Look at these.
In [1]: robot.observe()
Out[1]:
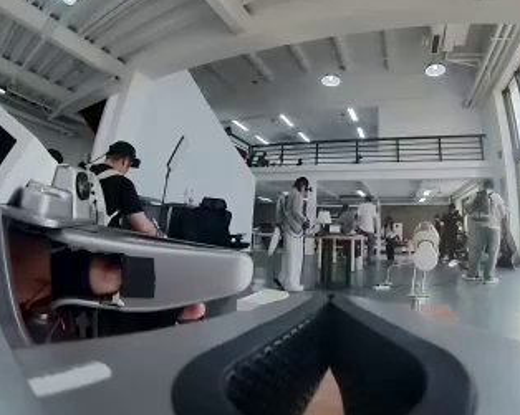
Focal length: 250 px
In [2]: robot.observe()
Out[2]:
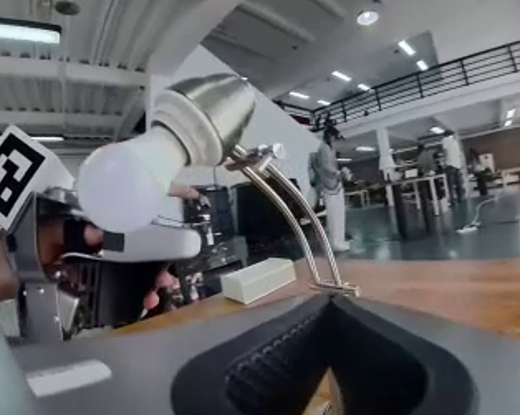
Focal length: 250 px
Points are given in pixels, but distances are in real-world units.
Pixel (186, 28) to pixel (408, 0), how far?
6.48 meters
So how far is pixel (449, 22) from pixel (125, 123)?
7.57 meters
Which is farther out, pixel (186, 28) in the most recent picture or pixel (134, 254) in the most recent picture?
pixel (186, 28) in the most recent picture
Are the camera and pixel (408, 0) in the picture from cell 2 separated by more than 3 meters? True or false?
true
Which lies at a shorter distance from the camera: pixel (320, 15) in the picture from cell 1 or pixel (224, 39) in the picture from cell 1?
pixel (320, 15) in the picture from cell 1
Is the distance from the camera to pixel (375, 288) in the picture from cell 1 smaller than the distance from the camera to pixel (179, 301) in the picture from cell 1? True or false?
false
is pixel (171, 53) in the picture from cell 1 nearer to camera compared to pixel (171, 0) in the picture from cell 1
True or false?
false
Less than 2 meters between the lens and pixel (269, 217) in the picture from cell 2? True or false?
false
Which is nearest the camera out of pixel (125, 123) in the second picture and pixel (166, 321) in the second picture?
pixel (166, 321) in the second picture
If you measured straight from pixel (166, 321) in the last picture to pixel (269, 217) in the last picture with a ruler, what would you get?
2.71 meters
